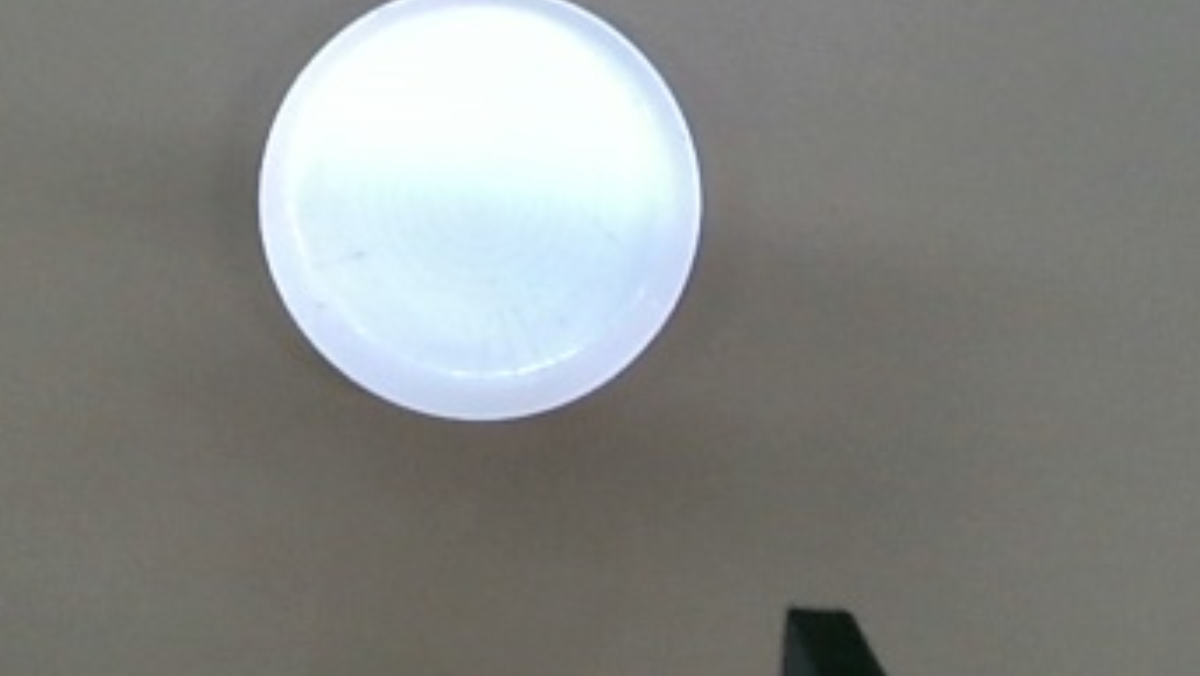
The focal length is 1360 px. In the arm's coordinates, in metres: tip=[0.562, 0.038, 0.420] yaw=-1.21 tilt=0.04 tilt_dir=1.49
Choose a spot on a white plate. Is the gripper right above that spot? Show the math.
White plate: pixel (484, 204)
Going straight down, the gripper lands at: (487, 191)
Gap right in the picture ≈ -0.001 m
Gap up in the picture ≈ -0.006 m
Picture right, in the arm's axes = (cos(yaw), sin(yaw)) = (cos(-1.21), sin(-1.21)) = (0.353, -0.936)
Picture up, in the arm's axes = (-sin(yaw), cos(yaw)) = (0.936, 0.353)
Move = gap right × picture right + gap up × picture up = -0.001 × (0.353, -0.936) + (-0.006) × (0.936, 0.353) = (-0.006, -0.001) m
New position = tip + move = (0.562, 0.038) + (-0.006, -0.001) = (0.556, 0.037) m
Length of the move = √((-0.006)² + (-0.001)²) = 0.006 m
Lined up (within 0.02 m)? 0.006 < 0.02, so yes
